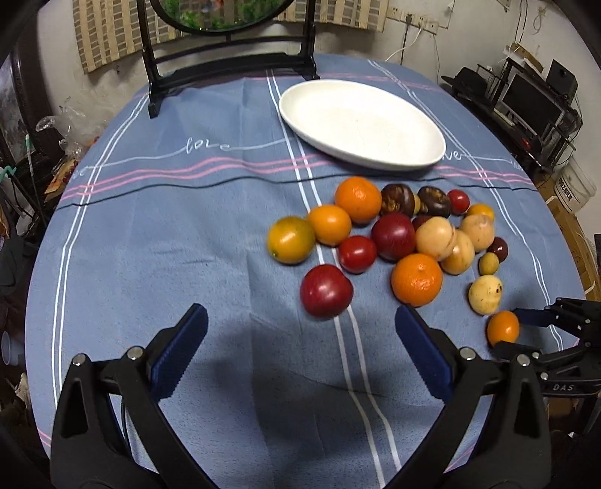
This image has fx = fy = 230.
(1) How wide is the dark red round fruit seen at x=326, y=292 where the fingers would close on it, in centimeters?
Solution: 3.6 cm
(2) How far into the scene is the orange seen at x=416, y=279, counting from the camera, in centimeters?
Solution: 16.1 cm, roughly.
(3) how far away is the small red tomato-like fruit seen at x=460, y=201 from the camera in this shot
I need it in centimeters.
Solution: It's about 22.5 cm away.
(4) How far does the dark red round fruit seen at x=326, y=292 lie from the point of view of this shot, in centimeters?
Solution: Its depth is about 15.1 cm.
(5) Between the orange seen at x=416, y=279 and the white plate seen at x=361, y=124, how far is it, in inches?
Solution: Approximately 10.1 in.
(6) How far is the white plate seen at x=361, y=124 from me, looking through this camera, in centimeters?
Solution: The camera is 31.5 cm from the white plate seen at x=361, y=124.
